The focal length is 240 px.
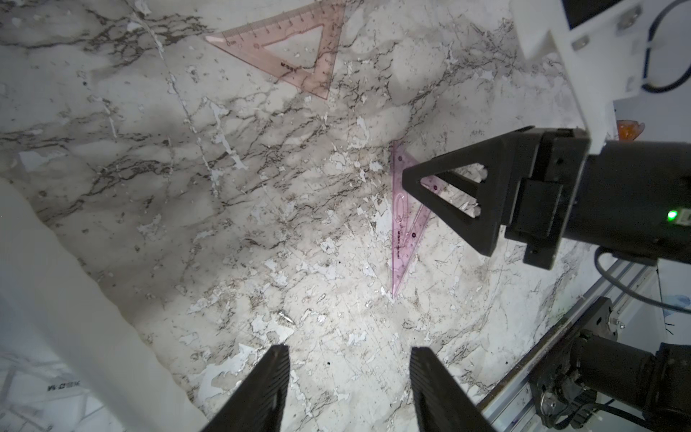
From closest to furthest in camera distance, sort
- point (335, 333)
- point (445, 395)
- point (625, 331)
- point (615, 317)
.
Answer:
1. point (445, 395)
2. point (335, 333)
3. point (615, 317)
4. point (625, 331)

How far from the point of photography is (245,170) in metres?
0.171

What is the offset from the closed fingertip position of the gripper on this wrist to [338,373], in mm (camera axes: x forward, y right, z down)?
(103, -8, 67)

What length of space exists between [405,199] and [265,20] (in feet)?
0.562

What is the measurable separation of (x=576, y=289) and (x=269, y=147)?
441mm

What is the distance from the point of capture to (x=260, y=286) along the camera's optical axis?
175 millimetres

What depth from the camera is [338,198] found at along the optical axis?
19.9 centimetres

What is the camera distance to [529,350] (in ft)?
0.980

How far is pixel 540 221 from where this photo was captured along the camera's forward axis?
0.415ft

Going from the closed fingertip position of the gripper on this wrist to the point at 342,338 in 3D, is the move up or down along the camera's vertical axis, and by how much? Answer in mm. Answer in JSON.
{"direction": "down", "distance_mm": 41}

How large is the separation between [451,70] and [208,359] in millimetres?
318

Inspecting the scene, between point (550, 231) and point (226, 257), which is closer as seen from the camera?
point (550, 231)

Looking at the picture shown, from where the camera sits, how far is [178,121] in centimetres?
15.5

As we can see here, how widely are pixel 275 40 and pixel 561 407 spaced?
0.482 meters

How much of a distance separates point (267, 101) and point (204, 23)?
58mm

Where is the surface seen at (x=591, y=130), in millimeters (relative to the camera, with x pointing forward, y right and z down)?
(118, 119, -41)

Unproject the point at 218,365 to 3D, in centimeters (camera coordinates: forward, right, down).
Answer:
(16.4, -8.8, 9.2)

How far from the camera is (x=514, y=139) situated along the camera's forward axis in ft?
0.415

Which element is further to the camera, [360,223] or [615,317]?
[615,317]

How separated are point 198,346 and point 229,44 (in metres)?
0.192

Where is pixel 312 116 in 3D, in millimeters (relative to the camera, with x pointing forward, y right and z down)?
(190, -28, -77)

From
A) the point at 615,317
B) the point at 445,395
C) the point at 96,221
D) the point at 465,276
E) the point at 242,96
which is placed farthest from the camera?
the point at 615,317

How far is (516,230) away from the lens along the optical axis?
0.455 ft

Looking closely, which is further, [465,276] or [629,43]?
[465,276]

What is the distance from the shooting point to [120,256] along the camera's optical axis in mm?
143

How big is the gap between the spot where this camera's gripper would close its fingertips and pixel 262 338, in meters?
0.105

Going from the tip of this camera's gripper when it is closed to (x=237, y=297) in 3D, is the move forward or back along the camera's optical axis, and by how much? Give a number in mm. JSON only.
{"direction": "forward", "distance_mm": 73}
